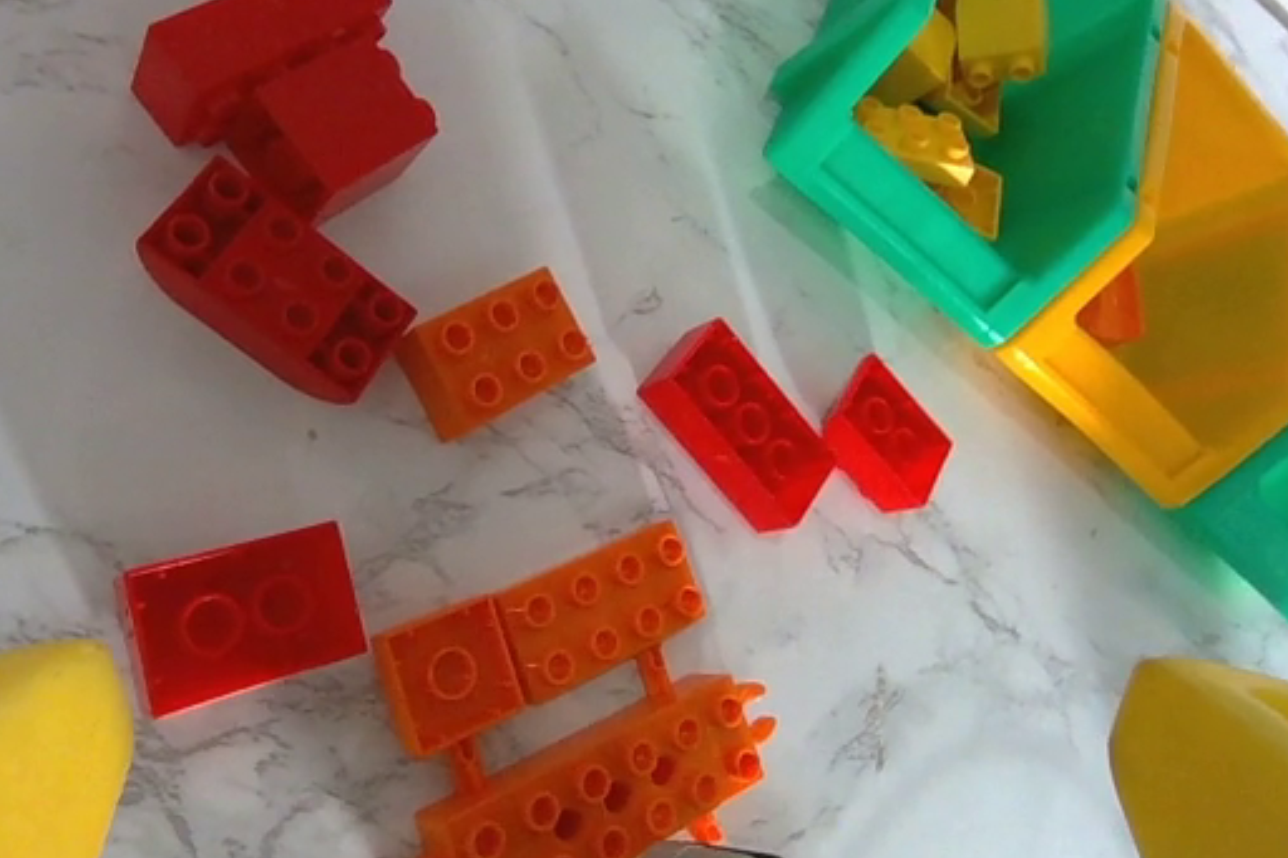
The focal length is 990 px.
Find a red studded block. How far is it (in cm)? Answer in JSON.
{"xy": [715, 401], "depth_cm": 30.5}
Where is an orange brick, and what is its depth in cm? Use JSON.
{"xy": [491, 353], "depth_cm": 26.9}
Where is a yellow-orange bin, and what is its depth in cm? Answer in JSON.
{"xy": [1186, 401], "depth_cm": 42.7}
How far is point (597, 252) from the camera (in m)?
0.32
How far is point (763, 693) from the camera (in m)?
0.30
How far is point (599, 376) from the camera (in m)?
0.31
